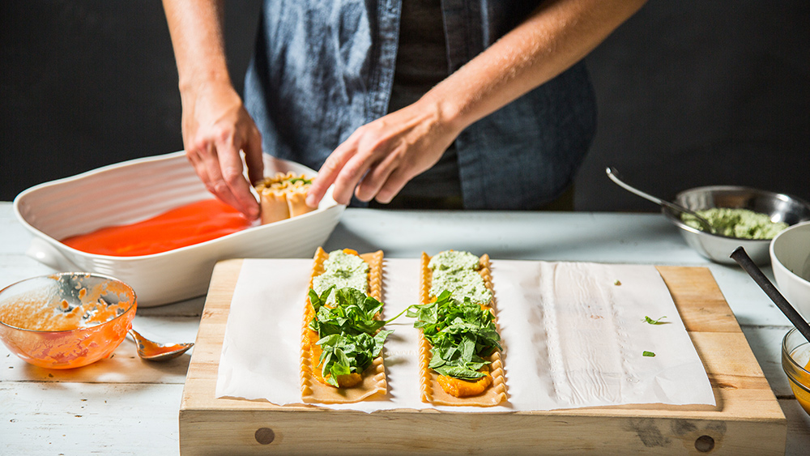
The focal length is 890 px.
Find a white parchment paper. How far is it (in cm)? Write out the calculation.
Location: (536, 332)
Edge pixels: (228, 332), (690, 340)
Span in the image = sqrt((690 - 228)**2 + (340 - 332)**2) = 462 px
True span ~ 34.2 cm
Distance from the camera = focal length * true span / span in the image = 890 * 34.2 / 462 = 65.9 cm
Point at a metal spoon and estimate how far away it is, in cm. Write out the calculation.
Location: (658, 200)
Edge pixels: (605, 170), (714, 228)
Span in the image = sqrt((714 - 605)**2 + (228 - 170)**2) = 123 px
True span ~ 11.4 cm
Distance from the camera = focal length * true span / span in the image = 890 * 11.4 / 123 = 82.5 cm
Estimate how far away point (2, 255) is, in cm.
79.8
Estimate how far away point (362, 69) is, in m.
0.877
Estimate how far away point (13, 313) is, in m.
0.665
